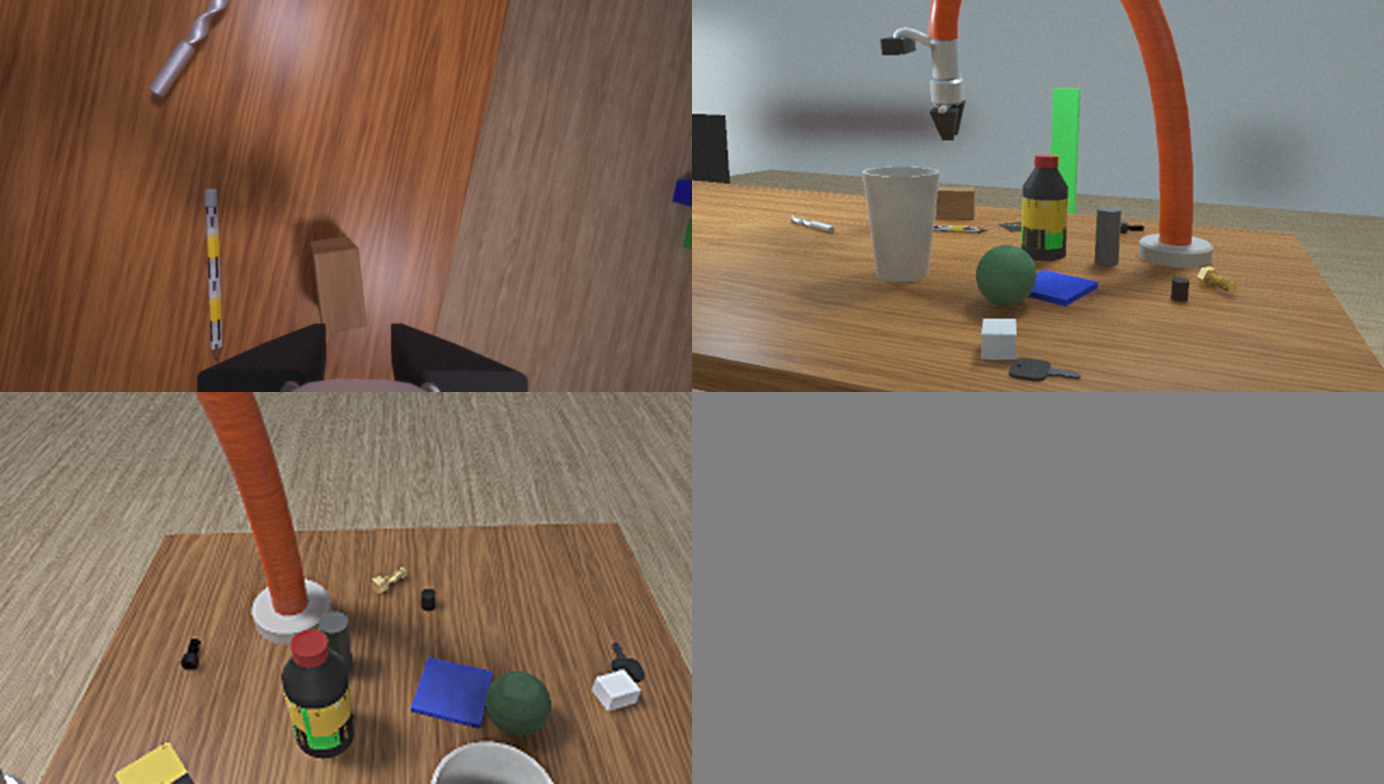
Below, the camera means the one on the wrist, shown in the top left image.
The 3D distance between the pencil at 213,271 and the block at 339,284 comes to 10.2 centimeters.
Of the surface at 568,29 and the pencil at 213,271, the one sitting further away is the surface at 568,29.
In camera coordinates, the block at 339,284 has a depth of 20.8 centimeters.
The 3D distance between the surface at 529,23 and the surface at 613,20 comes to 36.2 centimeters.
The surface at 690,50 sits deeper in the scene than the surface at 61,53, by 95.2 centimeters.
